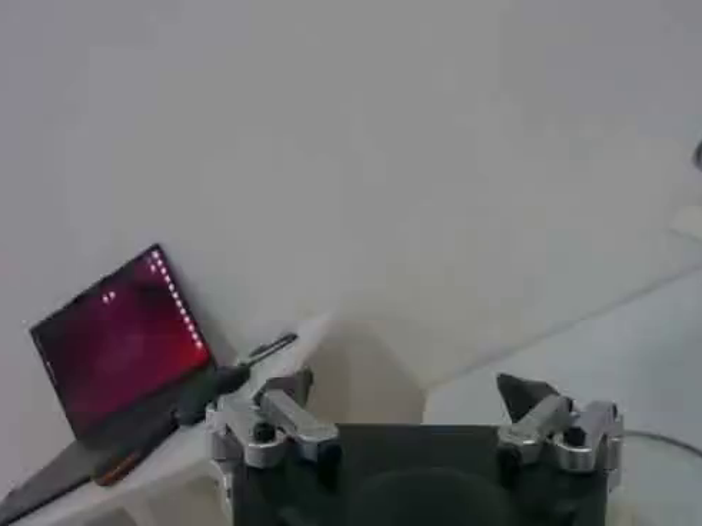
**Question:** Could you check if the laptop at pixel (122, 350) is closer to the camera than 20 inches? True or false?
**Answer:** false

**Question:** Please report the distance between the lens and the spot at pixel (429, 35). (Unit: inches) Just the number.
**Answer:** 26.1

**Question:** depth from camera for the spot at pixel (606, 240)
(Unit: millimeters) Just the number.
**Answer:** 660

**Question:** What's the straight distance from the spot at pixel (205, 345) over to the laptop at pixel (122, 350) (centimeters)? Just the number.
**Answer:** 18.8

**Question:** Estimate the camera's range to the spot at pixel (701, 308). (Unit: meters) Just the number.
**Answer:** 0.549

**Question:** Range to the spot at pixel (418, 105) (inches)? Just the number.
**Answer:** 27.4

